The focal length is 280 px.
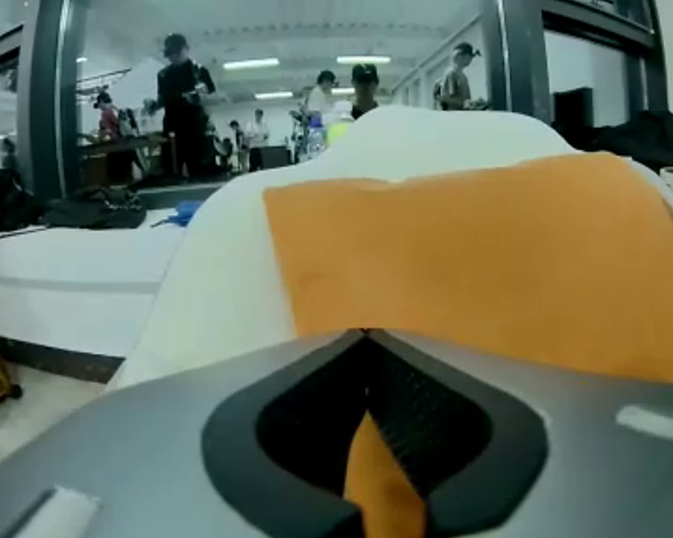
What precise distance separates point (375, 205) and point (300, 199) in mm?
55

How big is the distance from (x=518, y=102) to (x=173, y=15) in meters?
4.856

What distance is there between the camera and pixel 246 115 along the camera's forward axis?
4.612m

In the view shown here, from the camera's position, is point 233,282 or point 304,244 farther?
point 233,282

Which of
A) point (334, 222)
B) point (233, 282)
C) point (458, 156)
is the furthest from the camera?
point (458, 156)

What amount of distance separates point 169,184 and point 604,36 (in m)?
1.833

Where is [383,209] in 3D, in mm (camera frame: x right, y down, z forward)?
(31, -40, 184)

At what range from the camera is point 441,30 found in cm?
365.6

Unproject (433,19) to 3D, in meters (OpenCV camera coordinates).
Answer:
(1.557, -4.064, 3.305)

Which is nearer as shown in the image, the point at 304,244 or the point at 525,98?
the point at 304,244

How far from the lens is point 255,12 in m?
3.054

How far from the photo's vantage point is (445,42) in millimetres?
3726

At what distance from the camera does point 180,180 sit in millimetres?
915

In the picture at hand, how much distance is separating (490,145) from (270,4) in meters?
4.500

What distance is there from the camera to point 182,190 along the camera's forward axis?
2.420 feet

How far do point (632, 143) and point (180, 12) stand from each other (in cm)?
510.4

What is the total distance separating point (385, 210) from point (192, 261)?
0.504ft

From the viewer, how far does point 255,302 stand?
0.203 m

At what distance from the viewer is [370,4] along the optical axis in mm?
2953

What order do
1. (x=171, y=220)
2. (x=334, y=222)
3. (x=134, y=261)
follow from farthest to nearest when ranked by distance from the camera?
(x=171, y=220)
(x=134, y=261)
(x=334, y=222)

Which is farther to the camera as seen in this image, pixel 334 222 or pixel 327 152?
pixel 327 152

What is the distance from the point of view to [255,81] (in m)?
4.405

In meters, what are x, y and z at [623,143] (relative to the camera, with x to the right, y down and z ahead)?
(0.884, -0.335, 0.552)
